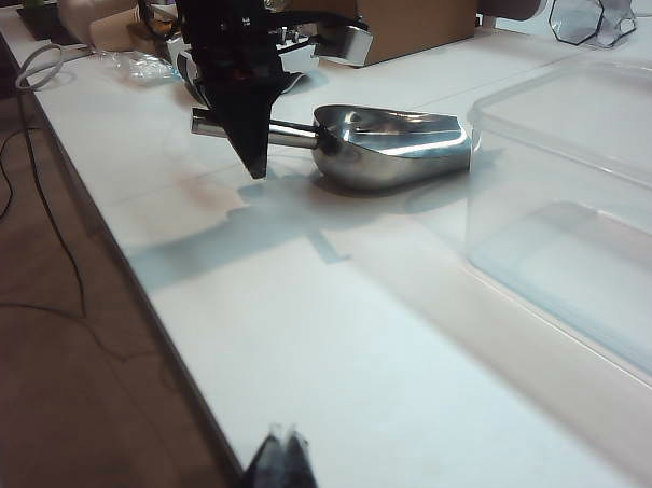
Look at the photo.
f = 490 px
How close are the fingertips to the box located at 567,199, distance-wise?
About 0.234 m straight-line.

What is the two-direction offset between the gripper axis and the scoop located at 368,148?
Go 0.036 m right and 0.048 m down.

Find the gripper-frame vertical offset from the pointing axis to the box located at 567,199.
You'd move 0.032 m down.

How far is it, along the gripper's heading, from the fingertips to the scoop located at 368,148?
0.316 m more.

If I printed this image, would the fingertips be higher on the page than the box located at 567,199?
No.

